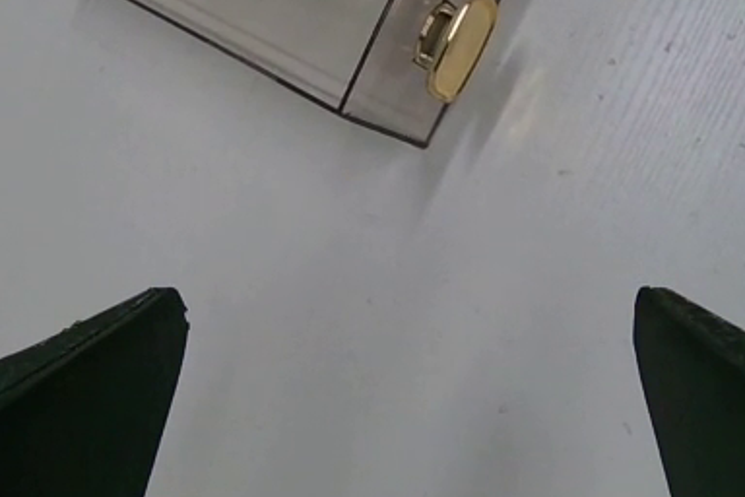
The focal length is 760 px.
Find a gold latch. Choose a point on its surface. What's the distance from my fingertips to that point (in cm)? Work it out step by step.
Where the fingertips would meet: at (402, 305), depth ~ 14.9 cm
Gold latch: at (454, 35), depth ~ 25.1 cm
Forward = object depth - fingertip depth = 25.1 - 14.9 = 10.2 cm
Right of the fingertips ~ 1.3 cm
Down from the fingertips ~ -7.8 cm
Distance = sqrt(forward**2 + right**2 + down**2) = sqrt(10.2**2 + 1.3**2 + (-7.8)**2) = 12.9 cm
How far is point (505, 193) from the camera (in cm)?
28.8
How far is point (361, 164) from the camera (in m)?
0.315
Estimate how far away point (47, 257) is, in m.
0.388
